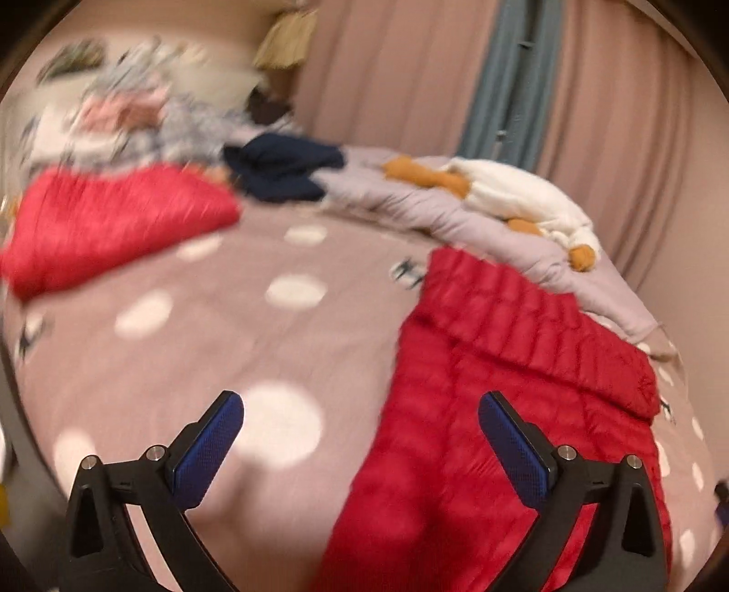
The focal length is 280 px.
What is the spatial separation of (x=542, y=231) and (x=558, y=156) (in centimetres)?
75.3

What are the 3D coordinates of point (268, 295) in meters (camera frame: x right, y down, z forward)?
(-0.112, -0.021, 0.320)

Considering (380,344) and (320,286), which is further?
(320,286)

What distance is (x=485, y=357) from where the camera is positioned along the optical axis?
27.3 centimetres

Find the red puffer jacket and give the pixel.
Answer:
(524,410)

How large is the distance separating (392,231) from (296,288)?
1.022 ft

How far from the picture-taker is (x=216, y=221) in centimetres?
40.3

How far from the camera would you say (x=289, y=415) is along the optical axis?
0.202 meters

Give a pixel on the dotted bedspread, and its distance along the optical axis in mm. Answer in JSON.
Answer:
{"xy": [228, 346], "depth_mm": 240}

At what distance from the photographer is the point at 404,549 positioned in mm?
119

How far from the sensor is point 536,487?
0.202 ft

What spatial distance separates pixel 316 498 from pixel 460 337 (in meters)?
0.213

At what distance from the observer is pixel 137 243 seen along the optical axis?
0.281m

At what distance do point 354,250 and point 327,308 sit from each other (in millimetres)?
180

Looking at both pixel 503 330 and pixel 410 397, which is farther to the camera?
pixel 503 330

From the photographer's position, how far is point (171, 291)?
0.914 feet

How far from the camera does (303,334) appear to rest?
0.279 m

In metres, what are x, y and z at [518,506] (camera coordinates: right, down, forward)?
(0.107, 0.134, 0.141)

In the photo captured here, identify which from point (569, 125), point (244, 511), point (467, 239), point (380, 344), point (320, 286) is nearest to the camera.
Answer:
point (244, 511)
